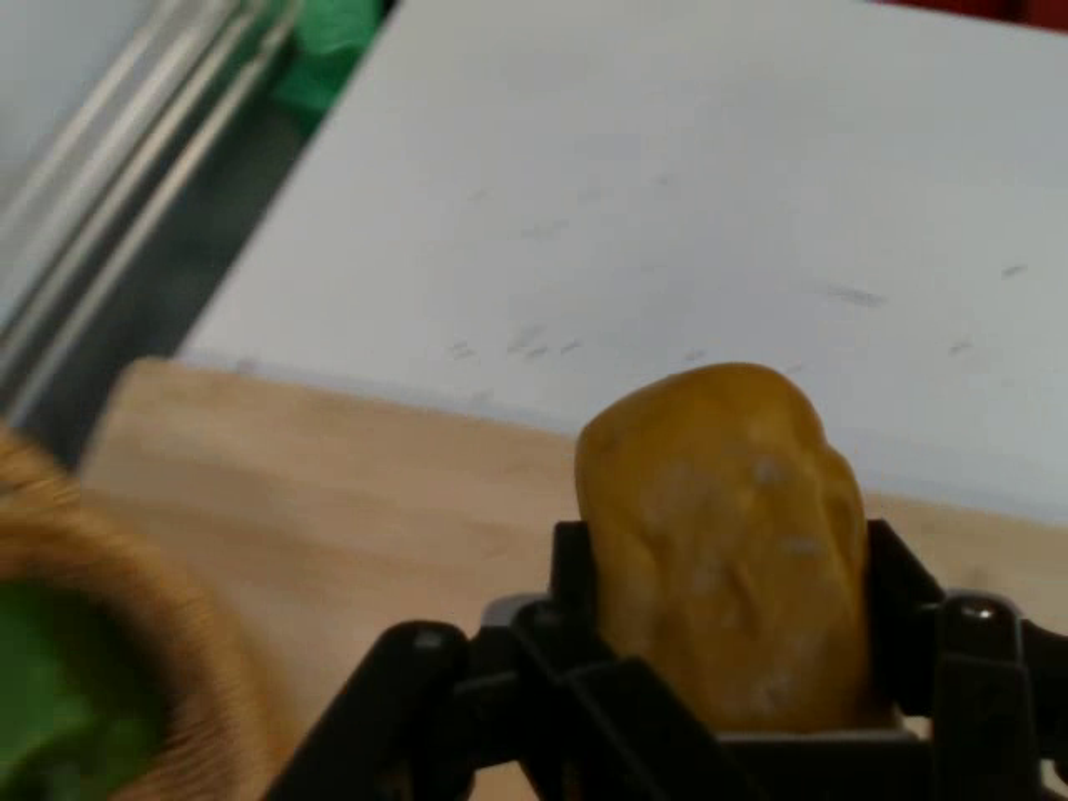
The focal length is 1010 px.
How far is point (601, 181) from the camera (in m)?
0.512
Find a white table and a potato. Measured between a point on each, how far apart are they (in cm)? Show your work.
White table: at (668, 201), depth ≈ 49.8 cm
Potato: at (726, 543), depth ≈ 15.6 cm
Gap across the image ≈ 12.5 cm
Depth gap = 49.8 - 15.6 = 34.2 cm
Distance = √(gap across the image² + depth gap²) = √(12.5² + 34.2²) = 36.4 cm
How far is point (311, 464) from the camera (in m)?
0.452
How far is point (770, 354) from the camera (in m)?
0.447
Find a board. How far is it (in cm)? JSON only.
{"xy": [334, 484], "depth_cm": 44.5}
